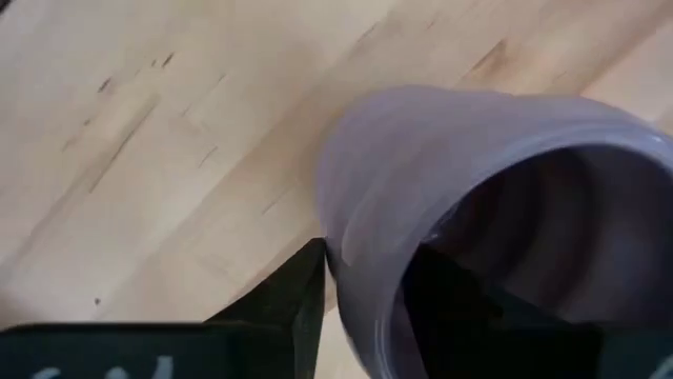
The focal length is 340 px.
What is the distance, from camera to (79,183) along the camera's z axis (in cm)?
16.8

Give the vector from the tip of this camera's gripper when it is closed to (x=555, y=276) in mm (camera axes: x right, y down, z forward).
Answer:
(62, 10, 1)

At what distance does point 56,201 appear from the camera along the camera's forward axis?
0.169 m

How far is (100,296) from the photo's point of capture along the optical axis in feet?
0.613

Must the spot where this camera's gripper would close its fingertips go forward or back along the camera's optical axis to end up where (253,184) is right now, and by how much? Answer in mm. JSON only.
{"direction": "forward", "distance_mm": 67}

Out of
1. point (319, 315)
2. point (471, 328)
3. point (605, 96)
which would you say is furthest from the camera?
point (605, 96)

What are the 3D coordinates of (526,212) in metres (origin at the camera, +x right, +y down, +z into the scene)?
(0.071, 0.008, 0.125)

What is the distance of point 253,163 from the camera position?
172 millimetres

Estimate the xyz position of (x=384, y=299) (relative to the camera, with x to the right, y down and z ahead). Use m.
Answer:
(0.010, 0.022, 0.070)

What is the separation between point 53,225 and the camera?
6.80 inches

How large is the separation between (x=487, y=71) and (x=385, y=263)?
0.456 ft

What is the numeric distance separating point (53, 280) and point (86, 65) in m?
0.116

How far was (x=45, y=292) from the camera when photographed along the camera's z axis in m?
0.183

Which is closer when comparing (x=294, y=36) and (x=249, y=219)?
(x=294, y=36)

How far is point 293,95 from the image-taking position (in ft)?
0.537

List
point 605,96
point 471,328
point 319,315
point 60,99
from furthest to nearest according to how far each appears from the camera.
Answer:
point 605,96, point 60,99, point 319,315, point 471,328

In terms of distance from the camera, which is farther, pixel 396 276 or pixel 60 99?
pixel 60 99

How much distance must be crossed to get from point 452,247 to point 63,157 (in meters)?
0.188

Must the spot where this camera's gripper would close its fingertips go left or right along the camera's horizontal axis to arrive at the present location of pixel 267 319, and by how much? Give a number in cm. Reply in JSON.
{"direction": "left", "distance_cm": 2.2}

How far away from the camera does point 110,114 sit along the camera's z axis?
0.521ft

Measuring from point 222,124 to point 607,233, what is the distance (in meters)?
0.156

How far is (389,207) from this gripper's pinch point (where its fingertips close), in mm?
39

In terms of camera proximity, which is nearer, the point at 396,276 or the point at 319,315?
the point at 396,276

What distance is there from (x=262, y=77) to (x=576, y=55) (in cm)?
15.6

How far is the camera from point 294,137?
0.170m

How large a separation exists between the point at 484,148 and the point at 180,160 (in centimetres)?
14.8

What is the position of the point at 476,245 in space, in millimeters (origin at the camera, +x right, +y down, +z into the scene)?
(59, 23, 142)
